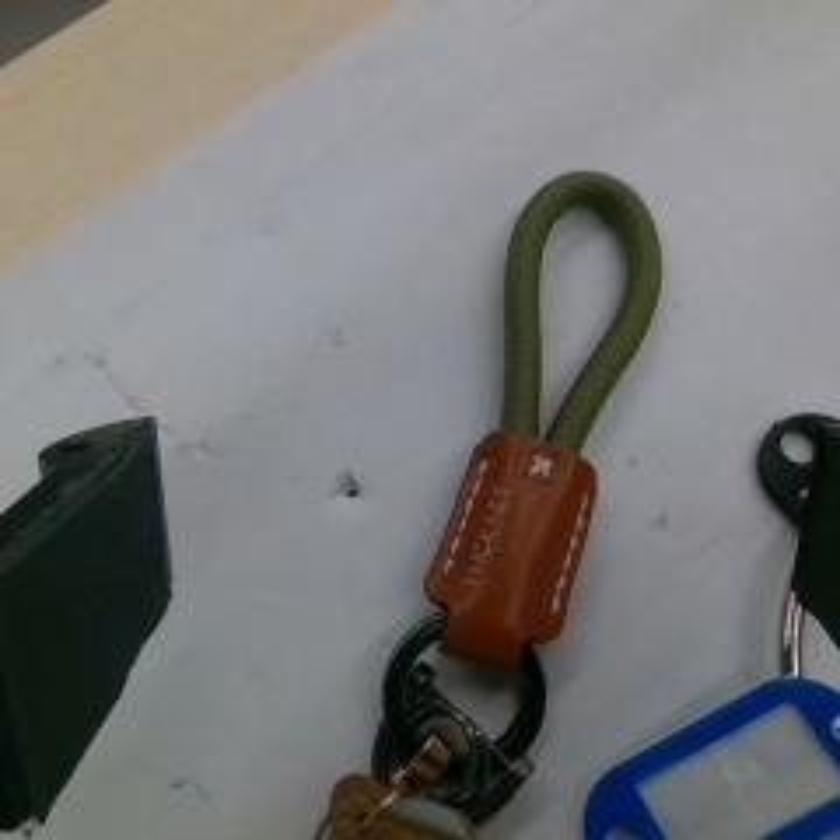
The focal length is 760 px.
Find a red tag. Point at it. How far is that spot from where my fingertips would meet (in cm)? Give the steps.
Where the fingertips would meet: pixel (475, 462), depth ≈ 11.2 cm
Red tag: pixel (502, 575), depth ≈ 12.5 cm
Ahead = object depth - fingertip depth = 12.5 - 11.2 = 1.3 cm
Right of the fingertips ≈ 0.6 cm
Down from the fingertips ≈ 1.9 cm
Total distance = sqrt(ahead^2 + right^2 + down^2) = sqrt(1.3^2 + 0.6^2 + 1.9^2) = 2.4 cm
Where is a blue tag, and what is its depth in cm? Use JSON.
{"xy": [768, 771], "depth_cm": 12.1}
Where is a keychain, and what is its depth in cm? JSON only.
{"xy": [449, 771], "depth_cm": 12.0}
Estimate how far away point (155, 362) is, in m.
0.158
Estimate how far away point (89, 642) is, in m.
0.077
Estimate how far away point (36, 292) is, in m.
0.167
